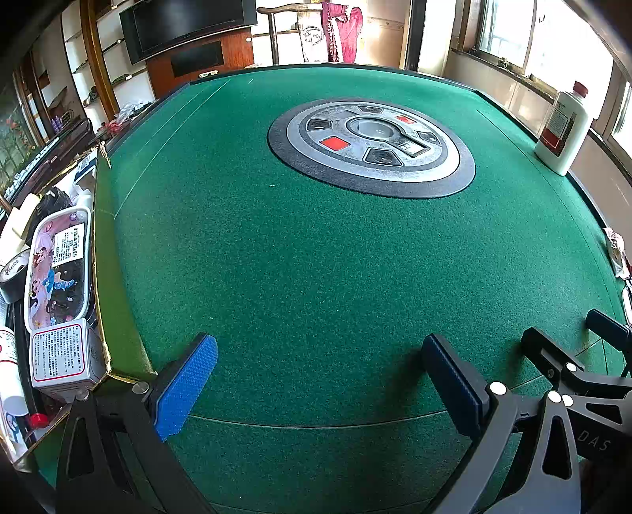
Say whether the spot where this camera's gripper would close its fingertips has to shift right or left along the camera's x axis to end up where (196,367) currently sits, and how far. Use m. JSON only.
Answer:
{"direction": "left", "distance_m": 0.052}

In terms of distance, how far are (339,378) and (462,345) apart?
2.85 inches

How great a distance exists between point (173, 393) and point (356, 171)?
0.640ft

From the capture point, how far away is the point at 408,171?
0.635ft

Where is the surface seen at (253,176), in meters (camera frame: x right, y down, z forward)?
(-0.054, -0.078, 0.192)

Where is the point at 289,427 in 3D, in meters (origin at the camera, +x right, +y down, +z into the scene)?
(-0.013, 0.074, 0.094)

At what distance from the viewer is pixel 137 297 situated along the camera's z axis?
0.431 ft

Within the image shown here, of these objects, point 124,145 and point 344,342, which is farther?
point 124,145

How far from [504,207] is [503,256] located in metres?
0.067

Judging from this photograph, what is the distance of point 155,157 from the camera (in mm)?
228

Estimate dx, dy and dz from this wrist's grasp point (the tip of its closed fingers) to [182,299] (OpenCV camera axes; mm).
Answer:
(-82, -15, 1)

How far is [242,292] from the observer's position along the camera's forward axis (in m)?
0.134

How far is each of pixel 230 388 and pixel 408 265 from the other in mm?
123

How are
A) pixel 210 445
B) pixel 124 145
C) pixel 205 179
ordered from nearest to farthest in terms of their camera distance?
pixel 210 445 < pixel 205 179 < pixel 124 145

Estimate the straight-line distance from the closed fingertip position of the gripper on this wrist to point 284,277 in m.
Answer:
0.036

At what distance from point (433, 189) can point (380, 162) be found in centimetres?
5.4

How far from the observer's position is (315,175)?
0.188 metres

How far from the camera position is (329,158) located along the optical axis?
201 millimetres

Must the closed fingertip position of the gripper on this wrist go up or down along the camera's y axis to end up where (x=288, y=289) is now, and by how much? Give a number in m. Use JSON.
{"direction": "up", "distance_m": 0.022}

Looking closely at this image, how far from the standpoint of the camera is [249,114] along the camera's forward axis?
270 millimetres

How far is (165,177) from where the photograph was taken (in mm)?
201

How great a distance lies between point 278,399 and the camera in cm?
10.2

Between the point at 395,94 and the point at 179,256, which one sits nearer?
the point at 179,256

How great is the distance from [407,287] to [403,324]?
0.023m

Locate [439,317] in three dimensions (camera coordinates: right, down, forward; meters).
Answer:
(0.070, 0.029, 0.124)

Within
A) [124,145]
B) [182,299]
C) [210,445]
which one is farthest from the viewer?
[124,145]
